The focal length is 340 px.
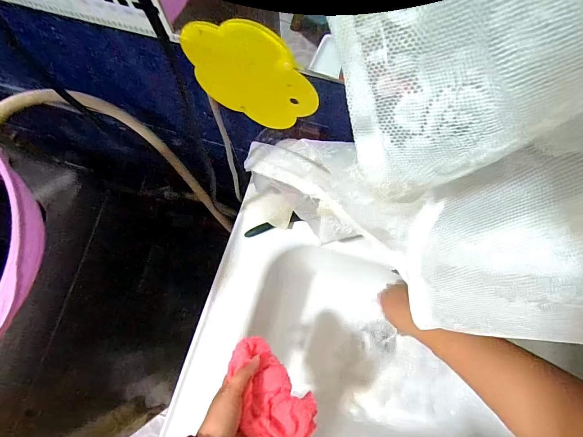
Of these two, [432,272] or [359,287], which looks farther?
[359,287]

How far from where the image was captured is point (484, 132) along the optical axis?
0.419 ft

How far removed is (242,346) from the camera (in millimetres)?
440

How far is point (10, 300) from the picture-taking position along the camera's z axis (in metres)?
0.29

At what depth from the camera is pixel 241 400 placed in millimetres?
390

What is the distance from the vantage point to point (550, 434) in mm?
283

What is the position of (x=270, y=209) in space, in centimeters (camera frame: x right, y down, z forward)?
(-3.5, -1.4, 55.7)

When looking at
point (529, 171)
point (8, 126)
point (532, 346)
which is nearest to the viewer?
point (529, 171)

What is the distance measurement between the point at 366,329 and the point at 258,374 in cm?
28.6

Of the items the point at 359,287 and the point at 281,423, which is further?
the point at 359,287

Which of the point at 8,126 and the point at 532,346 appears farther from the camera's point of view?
the point at 532,346

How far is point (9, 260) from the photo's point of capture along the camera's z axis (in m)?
0.29

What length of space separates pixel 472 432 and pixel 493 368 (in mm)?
317

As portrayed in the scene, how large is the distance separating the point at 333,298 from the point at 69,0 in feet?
1.94

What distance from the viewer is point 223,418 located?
1.202 feet

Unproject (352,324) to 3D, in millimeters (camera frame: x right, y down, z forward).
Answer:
(117, 204, 647)

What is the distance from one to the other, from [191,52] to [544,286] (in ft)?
0.77

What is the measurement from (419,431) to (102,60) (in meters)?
0.79

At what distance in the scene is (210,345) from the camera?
519mm

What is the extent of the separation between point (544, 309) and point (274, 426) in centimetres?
33.6

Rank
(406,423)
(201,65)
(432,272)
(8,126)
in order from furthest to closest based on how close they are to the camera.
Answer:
1. (406,423)
2. (8,126)
3. (432,272)
4. (201,65)

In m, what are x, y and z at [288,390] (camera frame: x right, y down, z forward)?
(-0.004, 0.219, 0.431)

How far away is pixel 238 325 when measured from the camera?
529mm
